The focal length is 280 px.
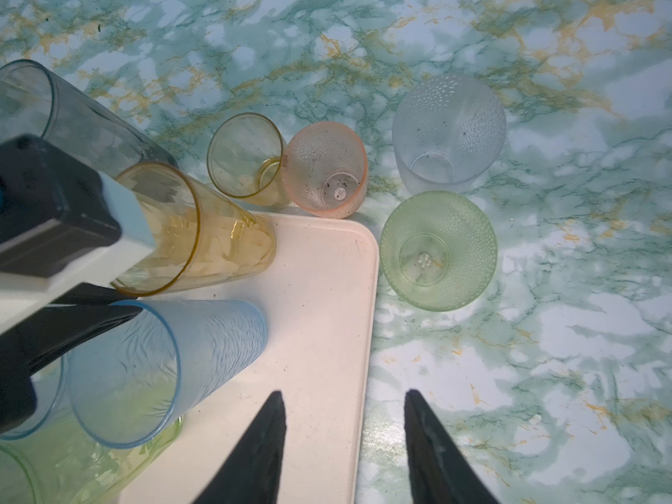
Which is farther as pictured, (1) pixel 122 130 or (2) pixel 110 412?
(1) pixel 122 130

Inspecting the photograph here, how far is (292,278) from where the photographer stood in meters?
0.309

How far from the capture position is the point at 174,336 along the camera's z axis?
17.9cm

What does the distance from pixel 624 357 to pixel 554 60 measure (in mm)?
271

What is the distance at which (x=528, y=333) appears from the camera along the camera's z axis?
0.258 meters

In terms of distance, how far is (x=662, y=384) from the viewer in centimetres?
23.3

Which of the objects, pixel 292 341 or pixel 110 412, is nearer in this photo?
pixel 110 412

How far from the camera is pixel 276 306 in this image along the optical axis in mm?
311

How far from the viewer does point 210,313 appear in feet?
0.753

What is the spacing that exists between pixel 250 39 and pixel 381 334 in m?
0.368

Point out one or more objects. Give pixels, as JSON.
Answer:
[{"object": "tall amber glass", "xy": [197, 235]}, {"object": "pink glass", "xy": [325, 170]}]

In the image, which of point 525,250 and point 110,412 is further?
point 525,250

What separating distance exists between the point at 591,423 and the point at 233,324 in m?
0.320

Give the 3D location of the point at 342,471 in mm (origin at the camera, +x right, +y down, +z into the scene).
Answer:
(7, 201, 281)

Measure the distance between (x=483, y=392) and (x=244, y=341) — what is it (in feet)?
0.736

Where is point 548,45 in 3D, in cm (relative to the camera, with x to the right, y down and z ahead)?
(21.5, -19.7, 27.4)

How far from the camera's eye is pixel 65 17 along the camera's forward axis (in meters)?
0.421

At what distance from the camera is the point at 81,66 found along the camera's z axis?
0.406 metres
